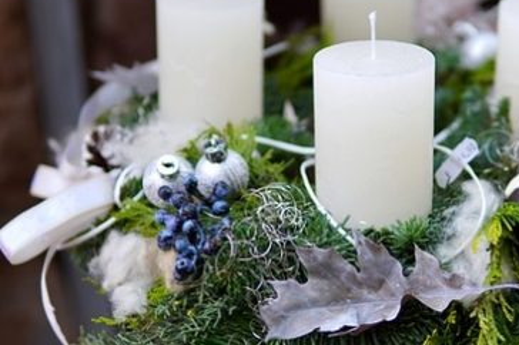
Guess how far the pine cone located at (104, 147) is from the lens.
Approximately 0.943 m.
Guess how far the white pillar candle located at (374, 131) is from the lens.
Approximately 0.836 m.
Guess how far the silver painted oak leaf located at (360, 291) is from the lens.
Approximately 0.808 m.
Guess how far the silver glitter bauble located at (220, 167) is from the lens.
Approximately 0.861 m.
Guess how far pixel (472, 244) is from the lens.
Approximately 0.829 m.
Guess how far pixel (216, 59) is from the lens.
Approximately 0.958 m.
